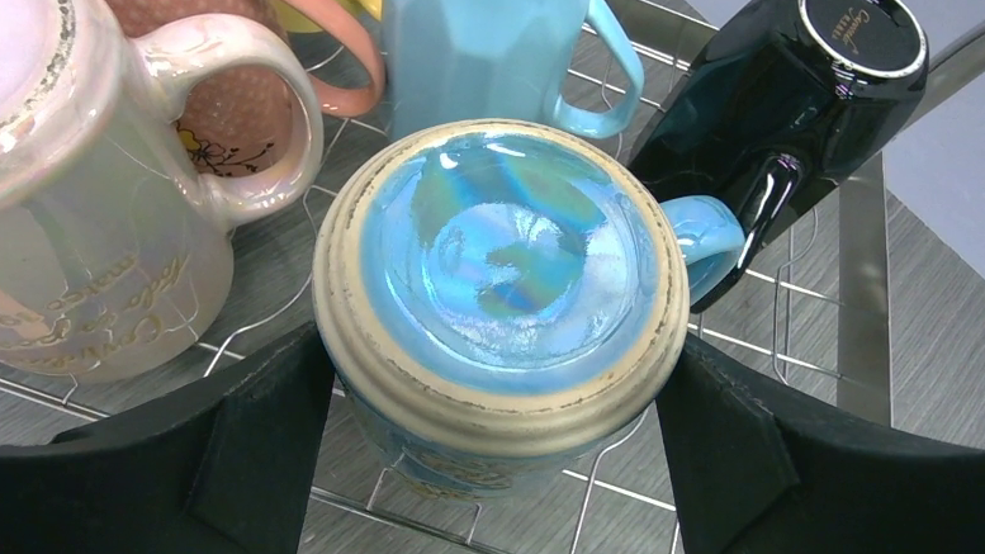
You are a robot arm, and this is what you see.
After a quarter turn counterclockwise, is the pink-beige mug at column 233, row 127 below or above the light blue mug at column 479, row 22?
below
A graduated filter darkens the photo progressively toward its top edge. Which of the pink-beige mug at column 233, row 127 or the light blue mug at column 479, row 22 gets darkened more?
the light blue mug
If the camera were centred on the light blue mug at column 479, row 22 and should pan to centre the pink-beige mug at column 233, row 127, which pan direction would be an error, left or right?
right
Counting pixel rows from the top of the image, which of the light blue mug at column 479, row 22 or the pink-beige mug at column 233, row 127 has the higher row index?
the pink-beige mug
